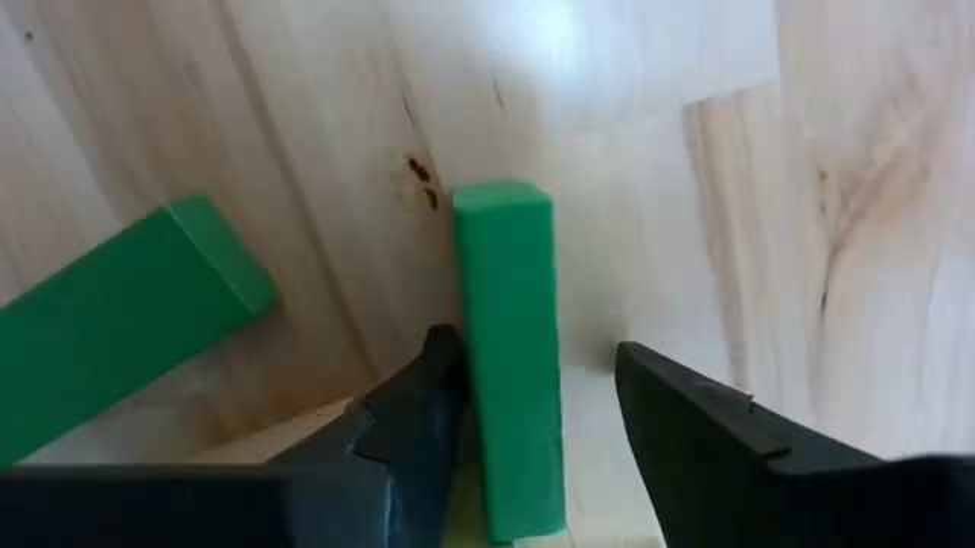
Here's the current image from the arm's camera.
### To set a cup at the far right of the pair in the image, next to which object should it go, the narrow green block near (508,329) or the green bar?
The narrow green block

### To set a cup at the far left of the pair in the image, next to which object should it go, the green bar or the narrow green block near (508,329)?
The green bar

